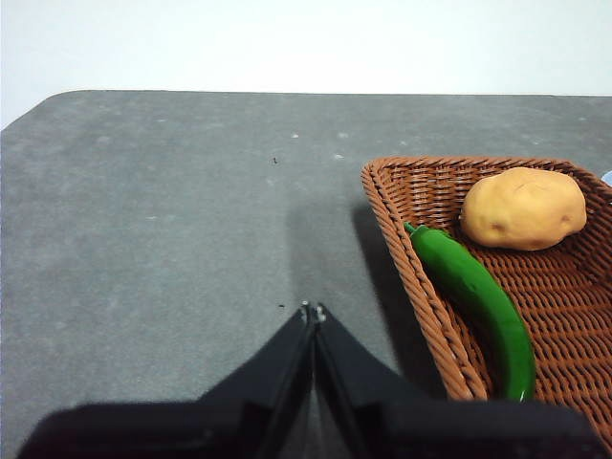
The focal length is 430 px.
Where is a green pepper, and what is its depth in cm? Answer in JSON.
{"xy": [481, 301], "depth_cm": 26.1}
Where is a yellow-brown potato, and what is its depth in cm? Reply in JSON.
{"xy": [523, 209], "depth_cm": 31.3}
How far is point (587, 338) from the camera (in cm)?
27.2
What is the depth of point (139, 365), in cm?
25.3
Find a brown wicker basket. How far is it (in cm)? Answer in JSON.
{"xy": [557, 286], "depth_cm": 31.4}
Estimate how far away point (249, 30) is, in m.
0.681
